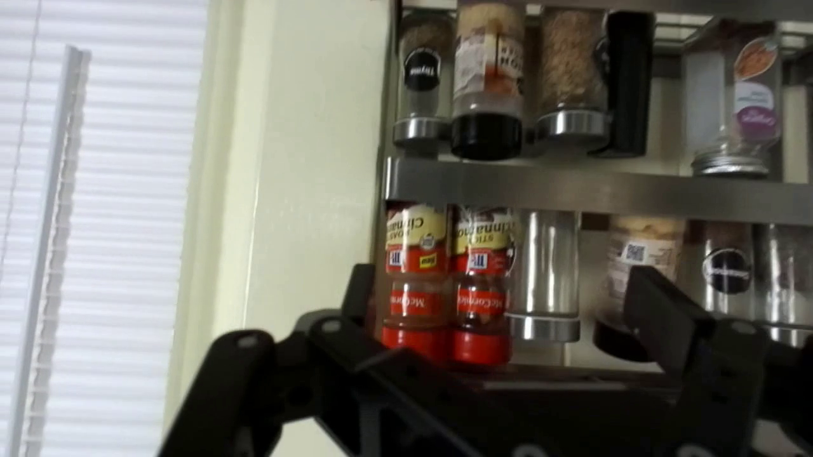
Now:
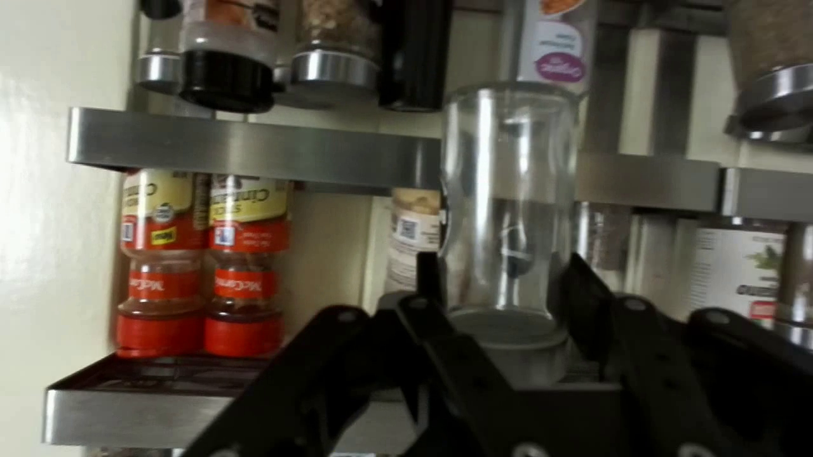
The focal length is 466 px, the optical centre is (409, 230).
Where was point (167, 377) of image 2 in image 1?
hidden
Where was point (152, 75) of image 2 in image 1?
[410, 134]
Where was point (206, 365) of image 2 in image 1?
[453, 372]
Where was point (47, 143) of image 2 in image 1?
[318, 189]
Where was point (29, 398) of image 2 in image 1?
hidden
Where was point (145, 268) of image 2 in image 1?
[406, 288]
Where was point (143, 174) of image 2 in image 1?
[406, 211]
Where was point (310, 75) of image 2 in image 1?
[558, 130]
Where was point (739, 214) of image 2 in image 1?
out of view
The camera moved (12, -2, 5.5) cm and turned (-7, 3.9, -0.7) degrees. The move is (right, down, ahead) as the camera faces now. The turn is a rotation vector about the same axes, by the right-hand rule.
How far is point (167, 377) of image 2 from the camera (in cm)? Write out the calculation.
Same point in image 1: hidden, so can't triangulate
Depth ≈ 23.8 cm
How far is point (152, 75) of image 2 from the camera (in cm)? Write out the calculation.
Same point in image 1: (410, 134)
Lens distortion: small
Without the rotation = (410, 134) rotated by (7, -3.9, 0.7) degrees = (379, 72)
Shift in x = 379 - 152 = 227 px
Pixels from centre = 379 - 409 = -30 px
Depth = (focal length * move right - pixels from centre * move ahead) / shift = (466 * 12 - (-30) * 5.5) / 227 = (5592 - (-165)) / 227 = 5757 / 227 = 25.4 cm
